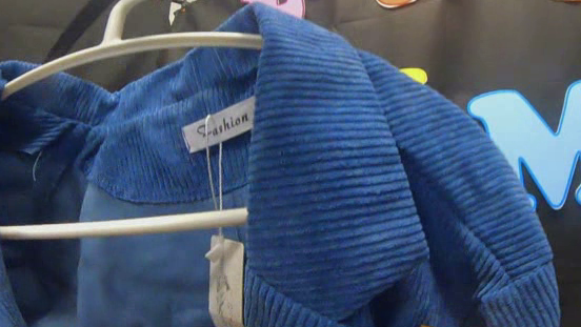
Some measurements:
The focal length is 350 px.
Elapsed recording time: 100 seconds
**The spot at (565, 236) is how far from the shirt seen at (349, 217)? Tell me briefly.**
Just about 23.7 inches.

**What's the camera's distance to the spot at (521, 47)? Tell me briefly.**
Roughly 21.8 inches from the viewpoint.

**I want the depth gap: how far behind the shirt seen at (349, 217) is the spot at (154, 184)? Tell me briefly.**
Roughly 2.4 inches farther from the camera.

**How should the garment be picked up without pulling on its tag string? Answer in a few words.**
Lift it by the hanger.

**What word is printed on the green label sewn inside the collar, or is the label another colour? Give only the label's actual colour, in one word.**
White

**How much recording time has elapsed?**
The elapsed recording time is 100 seconds.

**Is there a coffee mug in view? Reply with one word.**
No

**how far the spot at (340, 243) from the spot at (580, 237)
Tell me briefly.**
Somewhere around 24.2 inches.

